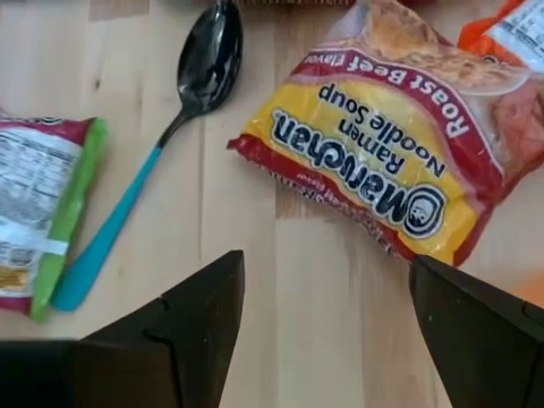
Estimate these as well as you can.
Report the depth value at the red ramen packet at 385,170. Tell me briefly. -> Approximately 16.1 cm.
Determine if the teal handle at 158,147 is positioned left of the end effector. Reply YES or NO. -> YES
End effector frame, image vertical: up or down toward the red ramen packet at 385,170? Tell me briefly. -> Camera frame says up.
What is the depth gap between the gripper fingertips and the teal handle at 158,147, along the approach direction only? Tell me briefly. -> 12.7 cm along the approach axis.
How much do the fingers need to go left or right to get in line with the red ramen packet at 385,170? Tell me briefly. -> Maybe 2.9 cm to the right.
